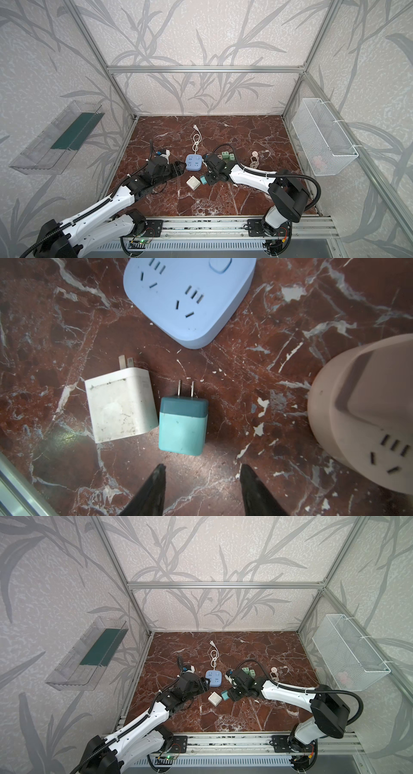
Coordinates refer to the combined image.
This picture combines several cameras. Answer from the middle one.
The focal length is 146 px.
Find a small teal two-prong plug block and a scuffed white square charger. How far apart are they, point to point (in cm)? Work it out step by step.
Small teal two-prong plug block: pixel (182, 425), depth ≈ 12.4 cm
Scuffed white square charger: pixel (120, 405), depth ≈ 12.9 cm
Offset in the image plane ≈ 5.7 cm
Depth offset = 12.9 - 12.4 = 0.5 cm
Total distance = √(offset in the image plane² + depth offset²) = √(5.7² + 0.5²) = 5.7 cm
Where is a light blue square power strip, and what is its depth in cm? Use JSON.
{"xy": [189, 296], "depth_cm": 12.0}
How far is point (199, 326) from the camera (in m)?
0.119
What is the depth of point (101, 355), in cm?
16.9
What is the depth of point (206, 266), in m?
0.118
